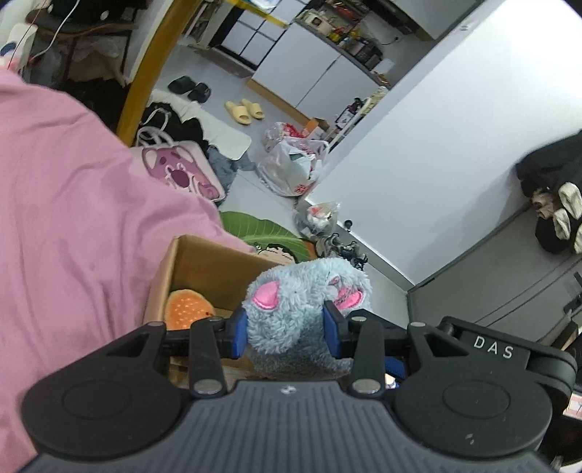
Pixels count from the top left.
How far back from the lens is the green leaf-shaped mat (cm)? 108.7
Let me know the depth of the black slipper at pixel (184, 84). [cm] 134.5
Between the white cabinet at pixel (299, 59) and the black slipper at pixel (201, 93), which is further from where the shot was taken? white cabinet
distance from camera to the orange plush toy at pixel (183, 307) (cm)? 21.8
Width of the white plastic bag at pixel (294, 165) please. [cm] 26.0
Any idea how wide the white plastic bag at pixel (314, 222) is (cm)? 19.6
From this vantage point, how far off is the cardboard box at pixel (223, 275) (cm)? 23.6
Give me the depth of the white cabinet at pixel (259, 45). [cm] 222.1
